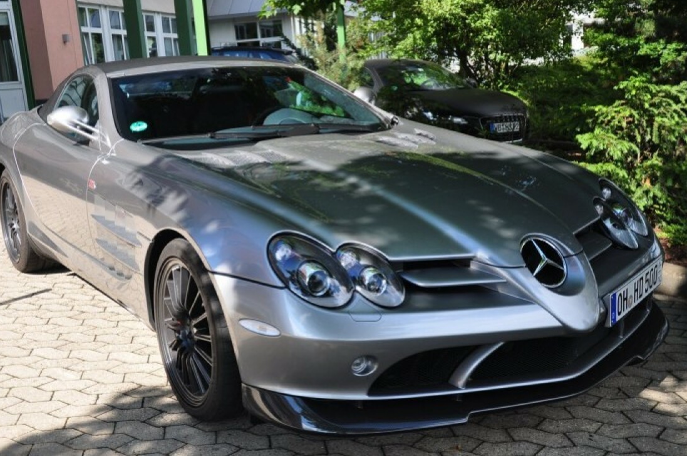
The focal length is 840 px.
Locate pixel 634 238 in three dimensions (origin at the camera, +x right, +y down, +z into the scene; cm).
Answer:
(135, 5, 391)

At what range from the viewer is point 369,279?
121 inches

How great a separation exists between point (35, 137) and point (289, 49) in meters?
11.5

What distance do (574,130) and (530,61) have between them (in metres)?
7.60

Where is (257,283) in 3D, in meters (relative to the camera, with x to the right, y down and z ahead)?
(-0.32, 0.21, 3.10)

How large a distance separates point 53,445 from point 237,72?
7.97ft

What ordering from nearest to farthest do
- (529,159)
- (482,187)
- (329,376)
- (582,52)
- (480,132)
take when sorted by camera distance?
(329,376) → (482,187) → (529,159) → (480,132) → (582,52)

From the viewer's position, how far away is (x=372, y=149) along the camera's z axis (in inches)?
170

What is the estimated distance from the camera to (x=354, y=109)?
518cm

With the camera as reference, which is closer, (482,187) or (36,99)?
(482,187)

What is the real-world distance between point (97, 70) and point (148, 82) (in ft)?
1.64

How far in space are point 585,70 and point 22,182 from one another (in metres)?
5.60

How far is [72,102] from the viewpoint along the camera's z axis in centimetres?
544

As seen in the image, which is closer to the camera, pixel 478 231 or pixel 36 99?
pixel 478 231

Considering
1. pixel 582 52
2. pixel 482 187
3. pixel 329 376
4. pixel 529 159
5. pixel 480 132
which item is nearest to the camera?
pixel 329 376

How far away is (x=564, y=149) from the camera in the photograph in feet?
30.9

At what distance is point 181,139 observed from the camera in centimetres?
442

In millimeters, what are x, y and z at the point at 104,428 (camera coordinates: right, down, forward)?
(-1063, 890, 3716)

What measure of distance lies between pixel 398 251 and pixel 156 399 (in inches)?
62.6

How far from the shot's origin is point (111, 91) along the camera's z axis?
15.4ft

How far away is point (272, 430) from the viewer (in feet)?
12.1

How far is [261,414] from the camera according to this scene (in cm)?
314

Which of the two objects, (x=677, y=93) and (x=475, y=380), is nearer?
(x=475, y=380)
